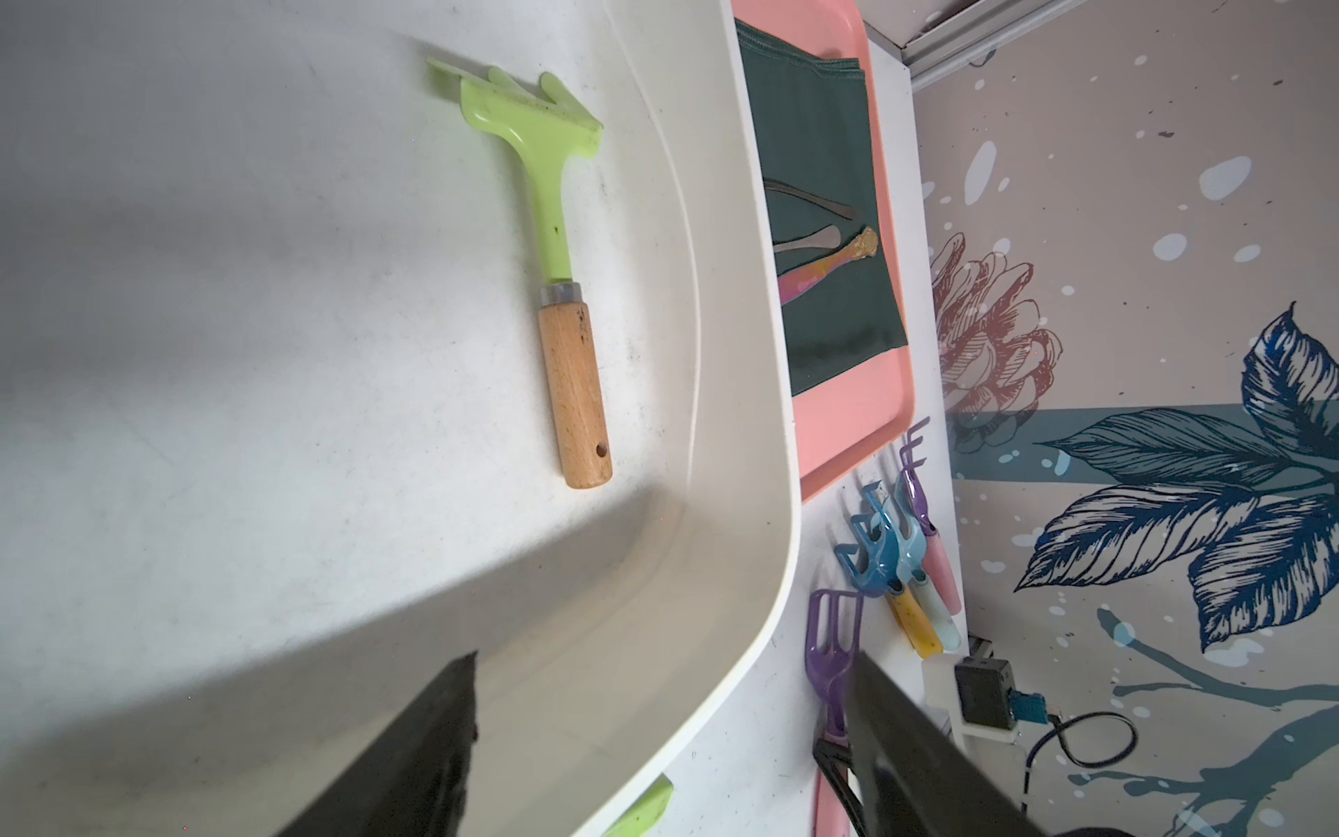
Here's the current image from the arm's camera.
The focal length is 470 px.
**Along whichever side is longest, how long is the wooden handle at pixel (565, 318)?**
7.8 cm

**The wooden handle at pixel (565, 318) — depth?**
20.6 cm

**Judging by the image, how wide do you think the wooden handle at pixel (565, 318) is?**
2.2 cm

